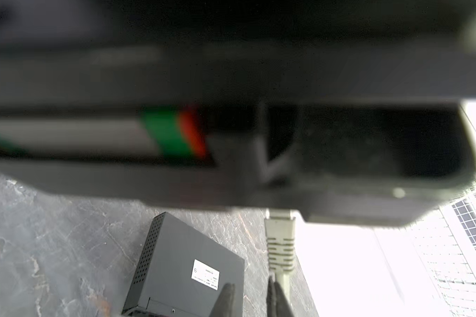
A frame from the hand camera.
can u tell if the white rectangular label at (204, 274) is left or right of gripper left
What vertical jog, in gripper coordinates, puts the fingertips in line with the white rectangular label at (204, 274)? 16.9 centimetres down
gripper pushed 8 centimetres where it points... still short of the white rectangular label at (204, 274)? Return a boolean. True
